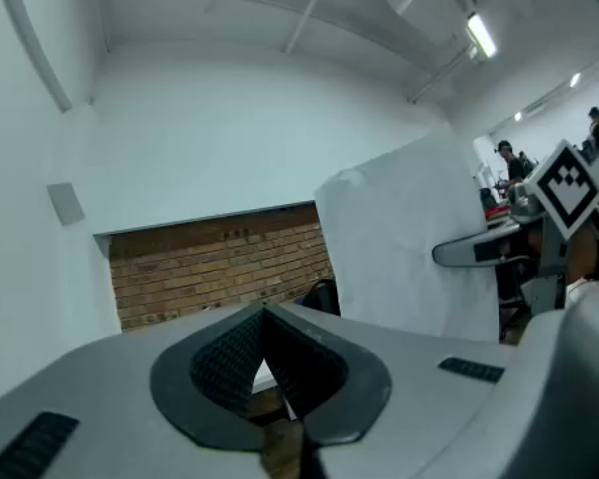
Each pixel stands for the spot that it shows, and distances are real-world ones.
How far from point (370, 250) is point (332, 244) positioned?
0.184 ft

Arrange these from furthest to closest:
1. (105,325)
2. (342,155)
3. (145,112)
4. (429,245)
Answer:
(342,155), (145,112), (105,325), (429,245)

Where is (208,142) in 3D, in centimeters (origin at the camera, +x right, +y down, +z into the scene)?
(-54.3, -59.1, 103.3)

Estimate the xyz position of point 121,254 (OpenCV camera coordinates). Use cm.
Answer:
(-99.8, 12.6, 86.6)

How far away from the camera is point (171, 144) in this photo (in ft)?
3.027

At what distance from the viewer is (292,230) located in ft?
4.576

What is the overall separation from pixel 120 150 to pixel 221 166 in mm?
628

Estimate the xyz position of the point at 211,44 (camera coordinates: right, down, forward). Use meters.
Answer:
(-0.698, -1.721, 1.125)

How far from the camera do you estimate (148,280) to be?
3.039ft

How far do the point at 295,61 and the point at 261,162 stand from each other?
1.345 meters

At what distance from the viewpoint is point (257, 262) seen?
49.07 inches

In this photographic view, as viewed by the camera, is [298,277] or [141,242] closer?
[141,242]

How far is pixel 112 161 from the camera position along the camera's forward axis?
2.437 ft

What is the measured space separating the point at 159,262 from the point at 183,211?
0.347m

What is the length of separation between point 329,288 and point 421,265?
3.004 feet

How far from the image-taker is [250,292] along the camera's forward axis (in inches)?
47.24

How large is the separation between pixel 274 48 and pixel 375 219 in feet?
7.326

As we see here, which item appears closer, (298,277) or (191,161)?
(191,161)

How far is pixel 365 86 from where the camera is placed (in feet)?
6.498

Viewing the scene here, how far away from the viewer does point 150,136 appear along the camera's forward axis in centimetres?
86.1

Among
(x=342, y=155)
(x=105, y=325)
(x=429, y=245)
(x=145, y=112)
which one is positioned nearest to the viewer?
(x=429, y=245)

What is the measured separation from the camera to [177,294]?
99.6 cm

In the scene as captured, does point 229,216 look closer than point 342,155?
Yes
